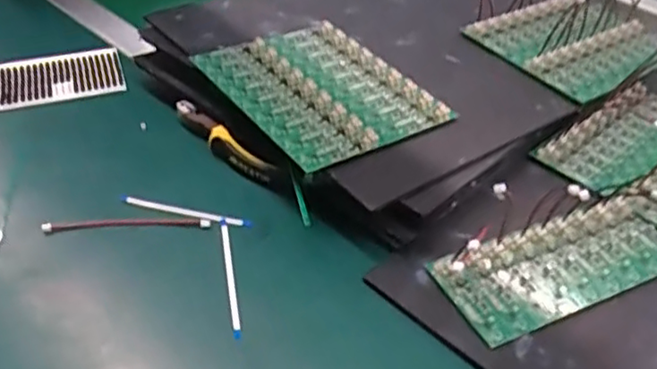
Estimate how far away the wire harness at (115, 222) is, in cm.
52.7
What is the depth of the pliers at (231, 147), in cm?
59.6
